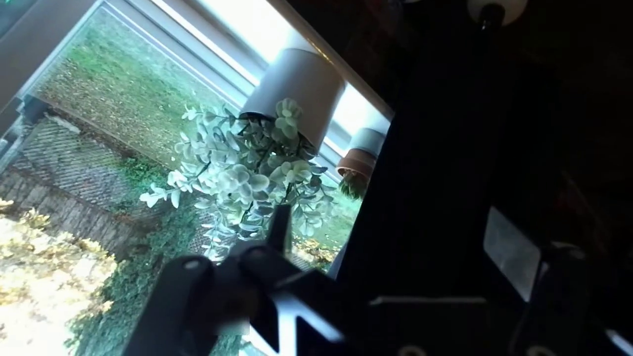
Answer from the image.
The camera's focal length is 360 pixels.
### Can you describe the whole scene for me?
The tilted view shows a windowsill with potted plants, including one with pale green leaves. Through the glass there is a grassy area, a wooden-looking fence and some foliage. The right side of the picture is very dark, and black gripper parts show along the bottom.

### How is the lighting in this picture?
Bright window, very dark interior

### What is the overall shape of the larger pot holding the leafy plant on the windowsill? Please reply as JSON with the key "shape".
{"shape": "roughly cylindrical"}

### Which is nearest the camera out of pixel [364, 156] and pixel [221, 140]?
pixel [221, 140]

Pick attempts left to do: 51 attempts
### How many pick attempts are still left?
There are 51 pick attempts left to do.

